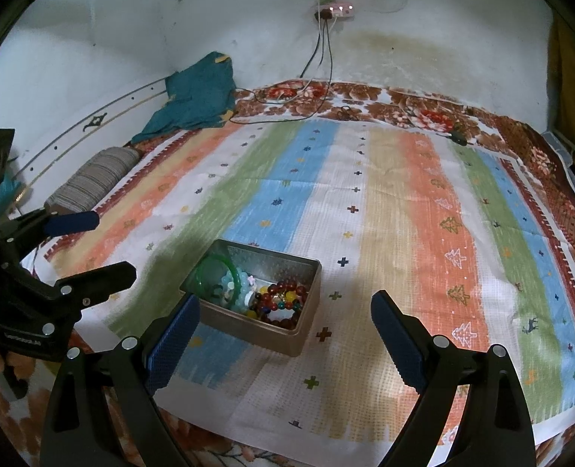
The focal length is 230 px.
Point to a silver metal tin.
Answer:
(311, 285)

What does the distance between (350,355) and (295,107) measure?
2.895ft

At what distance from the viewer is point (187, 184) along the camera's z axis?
511 mm

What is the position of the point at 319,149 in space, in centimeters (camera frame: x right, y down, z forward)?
(8.3, -21.6, 56.6)

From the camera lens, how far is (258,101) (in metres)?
0.90

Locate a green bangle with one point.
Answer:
(218, 261)

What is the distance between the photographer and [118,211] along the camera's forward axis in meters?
0.47

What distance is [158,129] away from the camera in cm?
80.5

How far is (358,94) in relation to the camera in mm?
818

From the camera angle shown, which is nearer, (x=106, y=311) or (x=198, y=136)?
(x=106, y=311)

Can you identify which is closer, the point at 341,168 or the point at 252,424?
the point at 252,424

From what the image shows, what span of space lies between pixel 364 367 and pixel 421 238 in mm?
227

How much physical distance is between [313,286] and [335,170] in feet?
1.09

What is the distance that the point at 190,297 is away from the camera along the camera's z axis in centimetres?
10.1

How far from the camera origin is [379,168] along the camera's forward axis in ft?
1.57

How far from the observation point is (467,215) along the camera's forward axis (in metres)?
0.35

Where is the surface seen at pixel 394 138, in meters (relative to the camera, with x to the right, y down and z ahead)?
(0.320, -0.286, 0.598)

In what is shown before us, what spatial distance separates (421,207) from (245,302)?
346 millimetres

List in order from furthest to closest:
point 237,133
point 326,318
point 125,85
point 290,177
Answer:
point 125,85 → point 237,133 → point 290,177 → point 326,318
